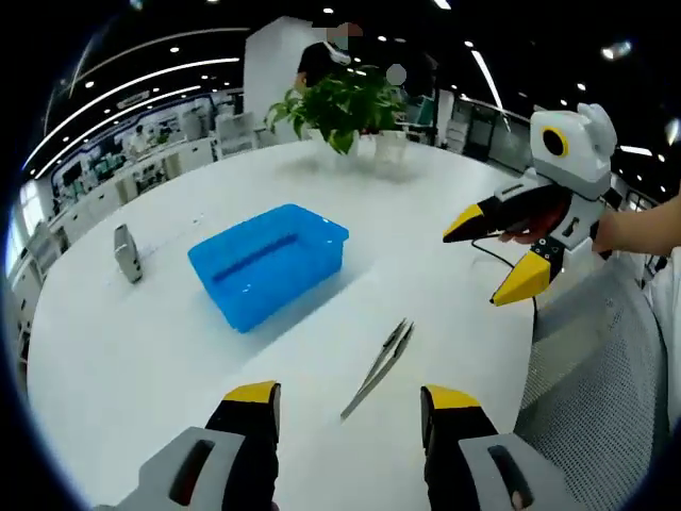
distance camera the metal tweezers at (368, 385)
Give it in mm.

179 millimetres

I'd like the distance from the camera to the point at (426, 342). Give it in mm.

215 millimetres

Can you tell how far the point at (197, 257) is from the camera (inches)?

8.6 inches

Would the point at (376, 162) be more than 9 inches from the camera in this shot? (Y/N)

Y

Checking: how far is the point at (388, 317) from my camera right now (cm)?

23.6 centimetres

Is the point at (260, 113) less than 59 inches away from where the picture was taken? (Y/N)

N

